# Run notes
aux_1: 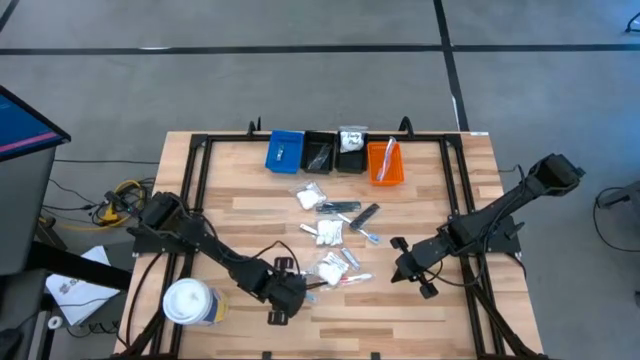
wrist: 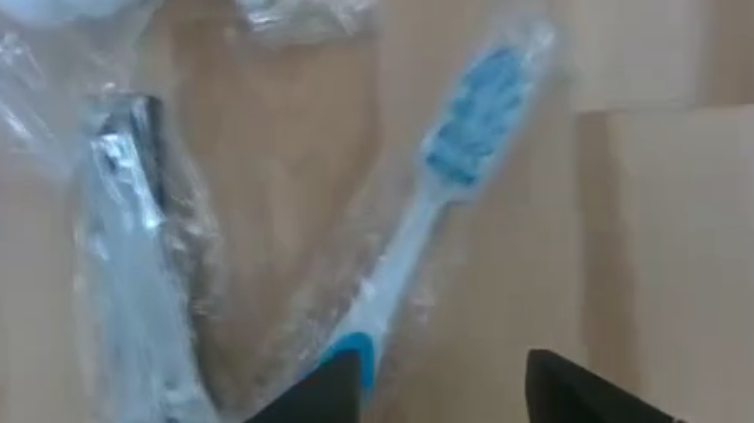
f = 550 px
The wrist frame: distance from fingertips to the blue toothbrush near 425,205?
Approx. 3.8 cm.
